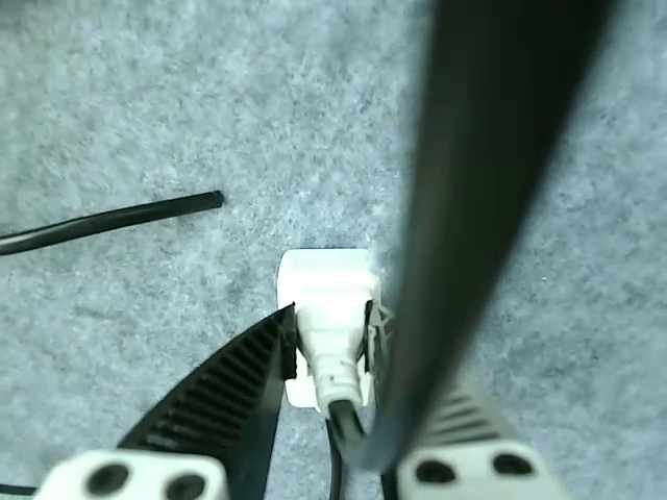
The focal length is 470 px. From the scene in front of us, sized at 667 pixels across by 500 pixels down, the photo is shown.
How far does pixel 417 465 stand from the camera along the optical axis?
0.247 ft

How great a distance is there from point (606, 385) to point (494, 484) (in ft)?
0.274

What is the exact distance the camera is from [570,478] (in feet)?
0.536

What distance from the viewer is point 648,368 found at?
5.19 inches

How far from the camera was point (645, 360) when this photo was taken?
13.0 cm

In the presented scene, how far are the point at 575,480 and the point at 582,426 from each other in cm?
3.2

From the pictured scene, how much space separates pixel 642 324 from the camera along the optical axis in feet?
0.407

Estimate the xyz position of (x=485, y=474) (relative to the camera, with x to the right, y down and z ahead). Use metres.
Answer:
(0.023, 0.035, 0.073)

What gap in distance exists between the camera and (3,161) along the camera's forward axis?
126 mm

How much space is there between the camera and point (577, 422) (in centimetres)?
14.5

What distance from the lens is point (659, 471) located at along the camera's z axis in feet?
0.538

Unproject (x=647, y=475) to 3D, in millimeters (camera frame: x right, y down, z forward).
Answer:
(111, 80, 165)

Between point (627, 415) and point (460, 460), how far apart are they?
3.87 inches

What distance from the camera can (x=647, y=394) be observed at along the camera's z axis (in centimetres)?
13.8

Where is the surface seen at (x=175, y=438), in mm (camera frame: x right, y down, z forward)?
(-28, 33, 83)

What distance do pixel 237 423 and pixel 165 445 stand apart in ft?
0.045
